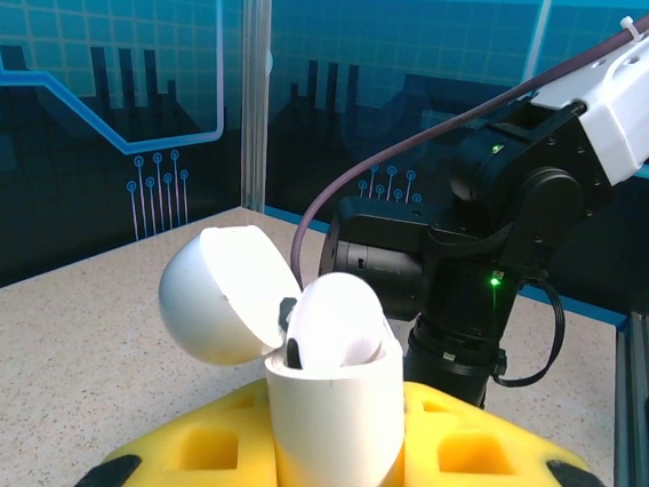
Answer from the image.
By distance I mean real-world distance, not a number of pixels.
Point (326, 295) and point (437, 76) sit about 72 centimetres from each other.
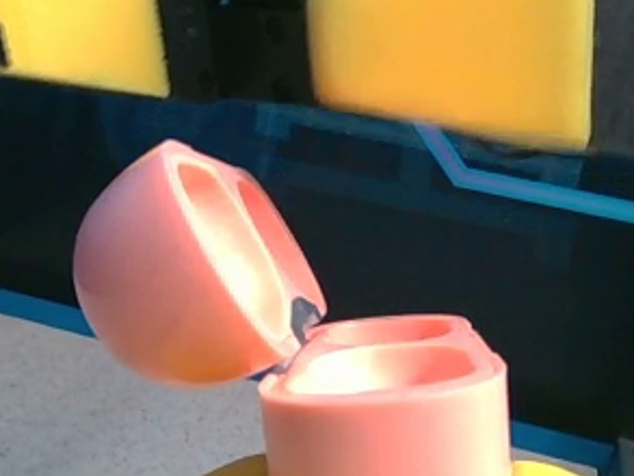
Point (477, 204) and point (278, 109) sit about 20 centimetres from each other.
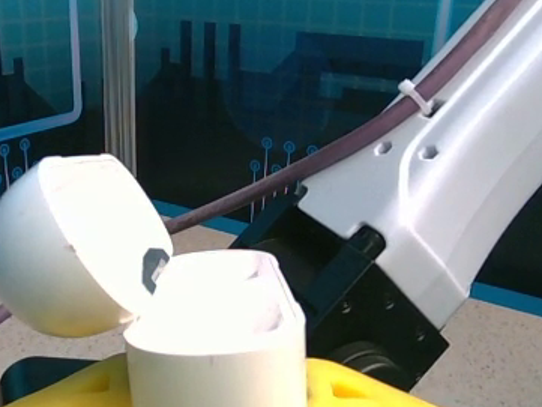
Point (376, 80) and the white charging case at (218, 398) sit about 75 centimetres from each other.
